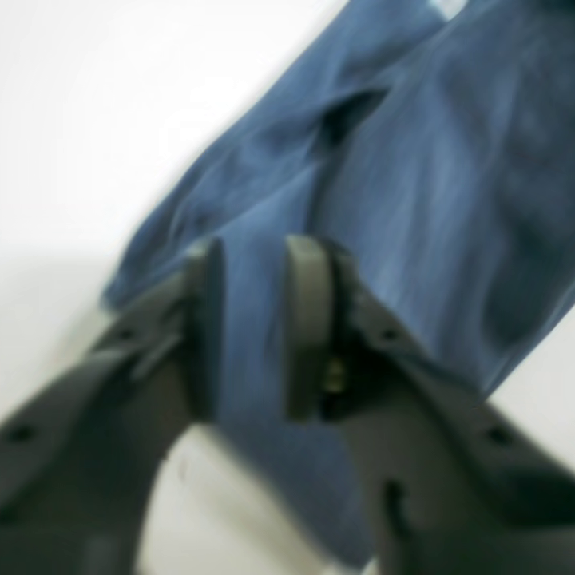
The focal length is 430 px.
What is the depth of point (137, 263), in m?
0.205
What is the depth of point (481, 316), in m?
0.224
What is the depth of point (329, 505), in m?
0.215
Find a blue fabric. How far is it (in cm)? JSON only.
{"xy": [474, 144], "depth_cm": 22.4}
